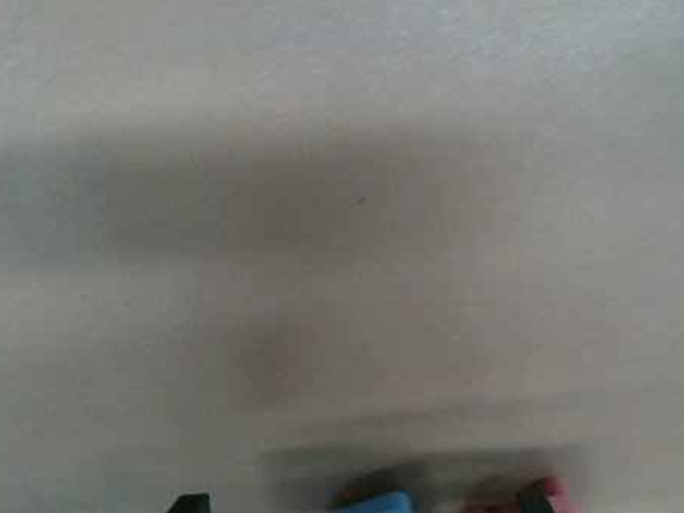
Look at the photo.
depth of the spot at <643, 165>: 13.5 centimetres
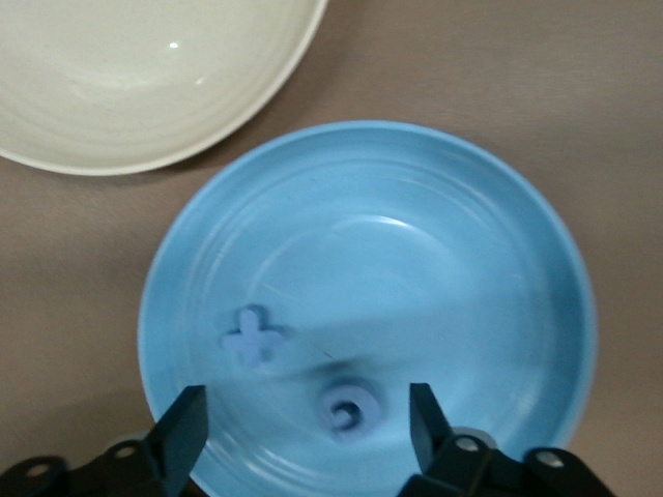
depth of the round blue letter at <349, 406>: 20.1 centimetres
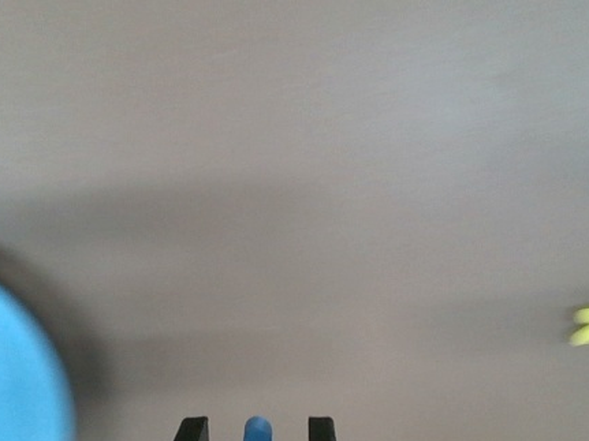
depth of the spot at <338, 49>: 28.1 centimetres
